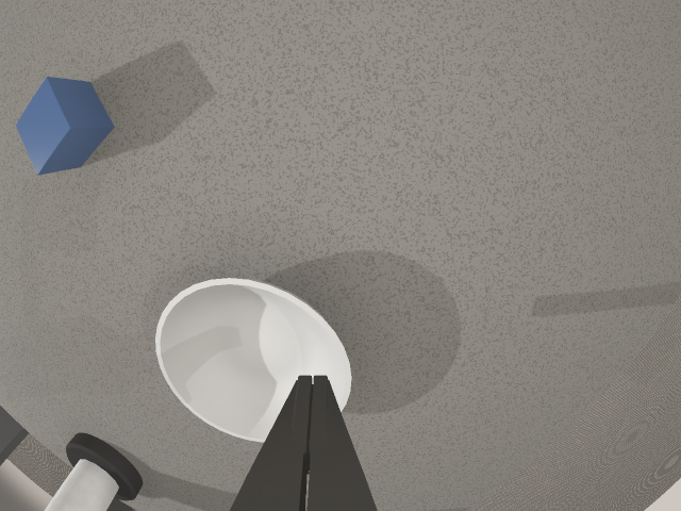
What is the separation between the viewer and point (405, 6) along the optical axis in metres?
0.133

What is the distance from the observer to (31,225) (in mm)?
178

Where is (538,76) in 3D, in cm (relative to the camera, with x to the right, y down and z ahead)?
(10.1, -9.1, 13.9)

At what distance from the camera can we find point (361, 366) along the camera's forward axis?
0.195m

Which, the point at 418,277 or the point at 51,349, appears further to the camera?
the point at 51,349

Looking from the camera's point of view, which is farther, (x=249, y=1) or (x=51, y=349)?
(x=51, y=349)

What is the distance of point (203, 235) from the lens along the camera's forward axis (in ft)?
0.572

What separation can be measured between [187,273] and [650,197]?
0.286 meters

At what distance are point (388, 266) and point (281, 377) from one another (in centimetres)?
9.3

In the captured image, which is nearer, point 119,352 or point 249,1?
point 249,1

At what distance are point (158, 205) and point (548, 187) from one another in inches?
8.28

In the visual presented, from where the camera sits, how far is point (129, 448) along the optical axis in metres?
0.244

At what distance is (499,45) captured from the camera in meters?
0.136

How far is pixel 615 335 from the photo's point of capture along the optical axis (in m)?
0.183

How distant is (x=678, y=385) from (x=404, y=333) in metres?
2.512

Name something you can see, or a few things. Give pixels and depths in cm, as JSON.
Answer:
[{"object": "bowl", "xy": [245, 352], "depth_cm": 19.2}, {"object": "cube", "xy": [63, 125], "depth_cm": 12.1}]

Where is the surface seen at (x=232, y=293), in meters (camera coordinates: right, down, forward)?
(-0.056, 0.020, 0.172)

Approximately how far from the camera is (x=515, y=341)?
0.186 meters
